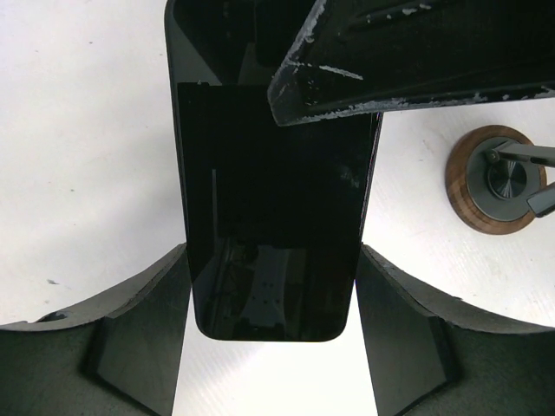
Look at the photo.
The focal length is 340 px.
Say whether the spot at pixel (399, 327) sits closer to the lens than the spot at pixel (364, 185) does. True or false?
Answer: true
In the actual world, the spot at pixel (391, 197) is how far from the spot at pixel (12, 172), in centimeters? Number only.
Answer: 27.9
Could you estimate how far the spot at pixel (500, 60) is from the camera, in centimeters? Number only.
Answer: 7.6
distance the spot at pixel (500, 60) and the spot at pixel (189, 199)
[centimeters] Number only.
Answer: 10.1
If I'm looking through this camera, how far away is the spot at pixel (189, 199), in centimeters? Number only.
Answer: 12.5
12 centimetres — is the spot at pixel (391, 197) closer than that to the camera? True or false?
Answer: false
How far away does the spot at pixel (2, 217) sit from the point where this was shot, in centimeters? Number only.
Answer: 23.0
